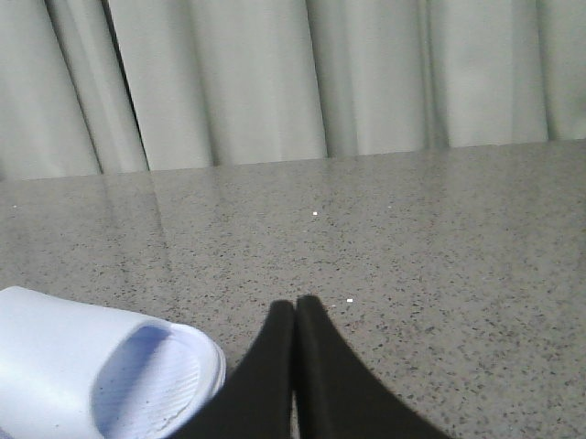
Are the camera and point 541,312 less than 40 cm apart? yep
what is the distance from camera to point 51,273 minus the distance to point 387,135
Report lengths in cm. -23
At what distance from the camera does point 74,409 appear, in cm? 19
